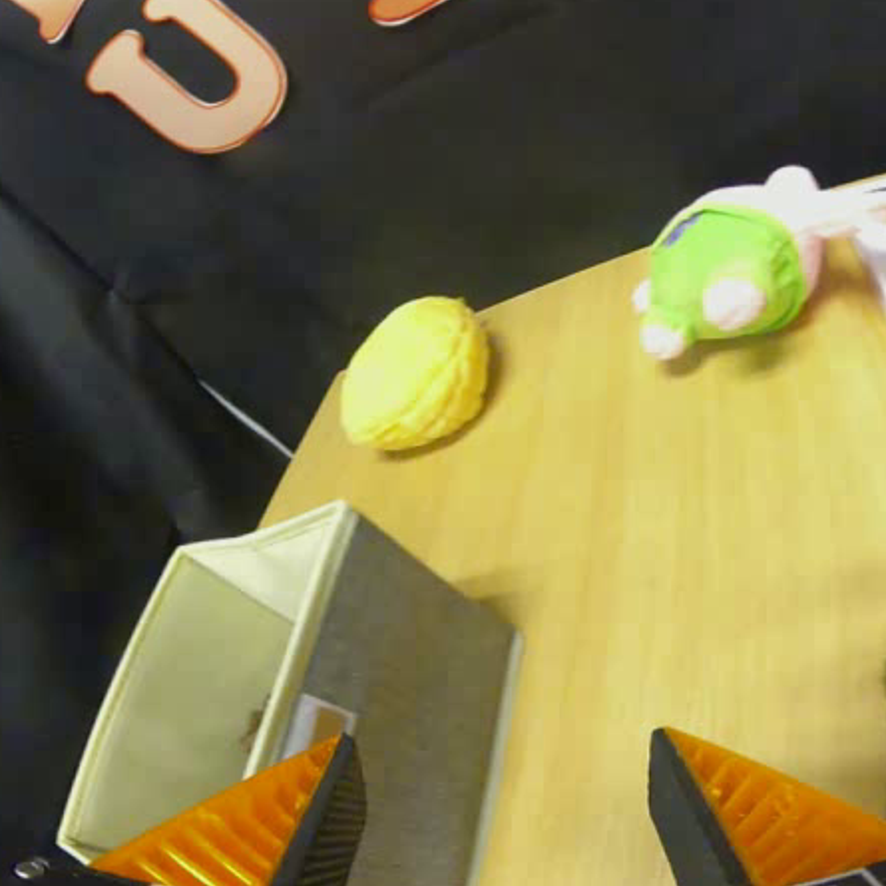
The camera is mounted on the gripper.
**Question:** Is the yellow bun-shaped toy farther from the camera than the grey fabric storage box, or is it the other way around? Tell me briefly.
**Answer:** The yellow bun-shaped toy is further away.

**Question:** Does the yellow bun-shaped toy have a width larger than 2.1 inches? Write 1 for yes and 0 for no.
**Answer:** 1

